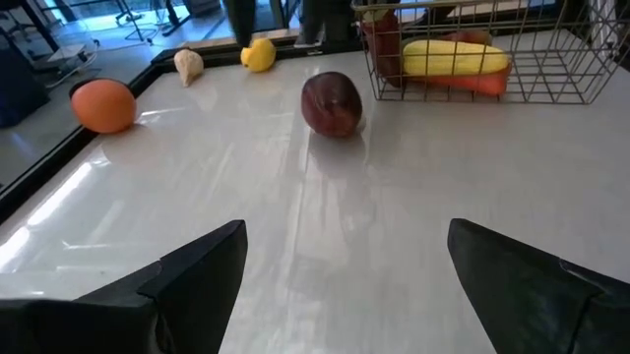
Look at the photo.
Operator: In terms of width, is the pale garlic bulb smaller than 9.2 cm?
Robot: yes
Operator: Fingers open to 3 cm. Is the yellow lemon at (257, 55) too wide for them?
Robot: yes
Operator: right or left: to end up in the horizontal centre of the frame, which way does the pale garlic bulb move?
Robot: right
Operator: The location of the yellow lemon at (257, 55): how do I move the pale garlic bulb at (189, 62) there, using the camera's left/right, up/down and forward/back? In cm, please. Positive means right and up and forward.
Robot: (+12.4, +0.1, -2.7)
